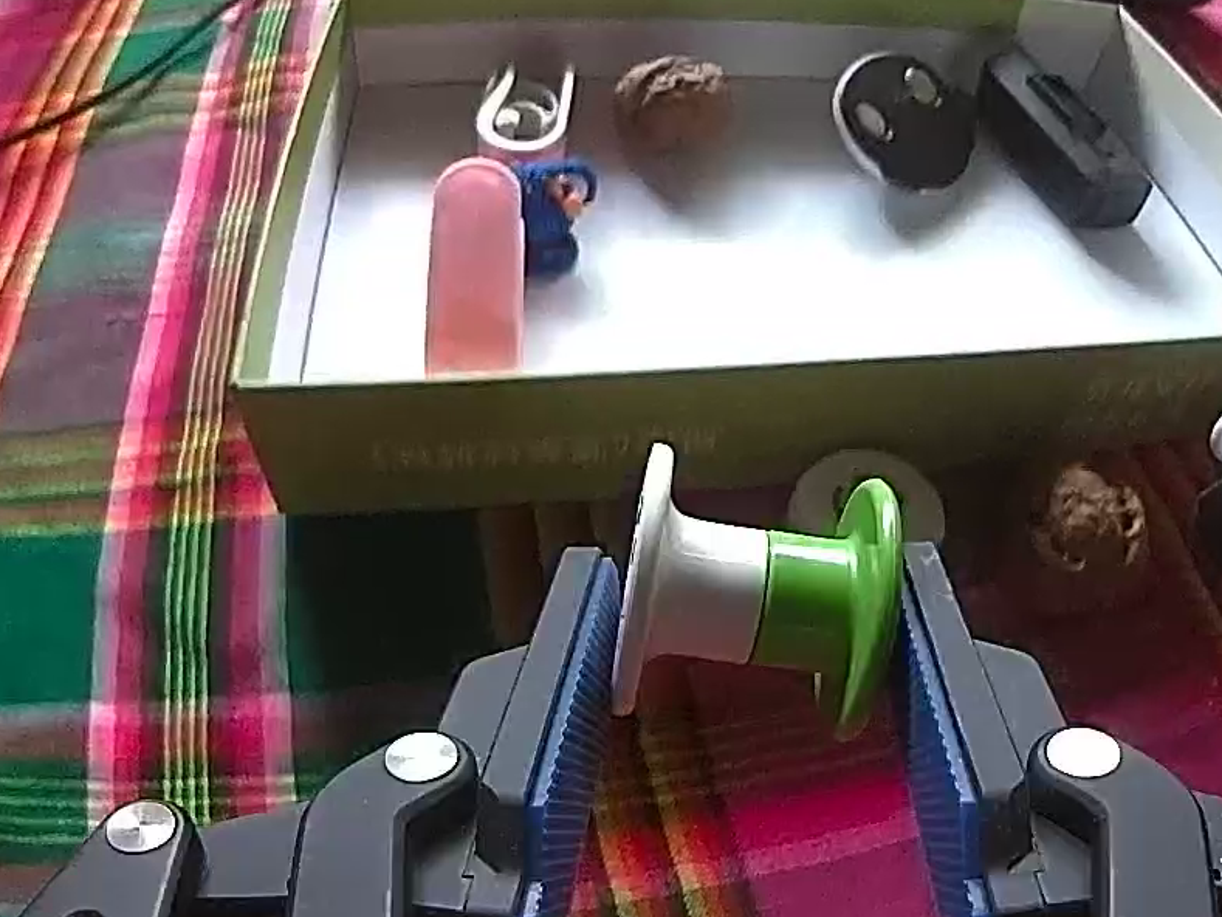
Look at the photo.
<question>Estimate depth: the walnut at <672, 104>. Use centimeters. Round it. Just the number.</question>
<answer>23</answer>
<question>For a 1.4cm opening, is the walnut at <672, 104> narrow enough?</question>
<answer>No.</answer>
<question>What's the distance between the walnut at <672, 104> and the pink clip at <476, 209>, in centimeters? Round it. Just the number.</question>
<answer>7</answer>
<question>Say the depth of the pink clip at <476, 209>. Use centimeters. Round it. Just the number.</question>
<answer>18</answer>
